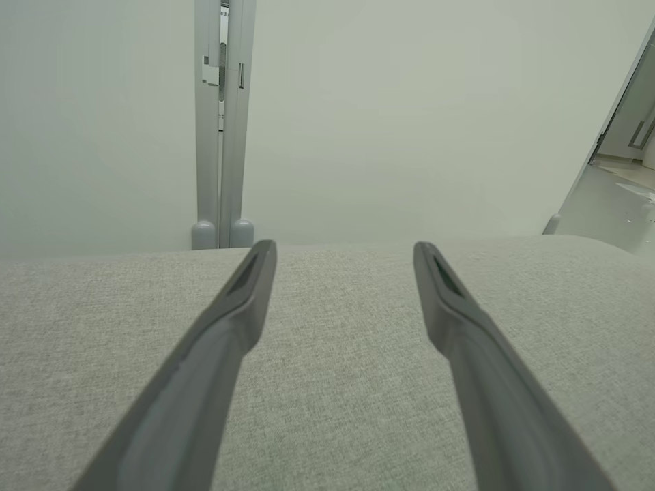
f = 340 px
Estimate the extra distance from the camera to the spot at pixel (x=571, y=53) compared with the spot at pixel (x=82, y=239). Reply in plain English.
17.7cm behind.
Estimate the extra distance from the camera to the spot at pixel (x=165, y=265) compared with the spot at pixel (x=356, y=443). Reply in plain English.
10.9cm behind.
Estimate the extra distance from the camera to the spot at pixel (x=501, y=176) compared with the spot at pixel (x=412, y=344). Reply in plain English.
59.4cm behind.
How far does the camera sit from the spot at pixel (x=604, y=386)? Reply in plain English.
About 21.1cm.
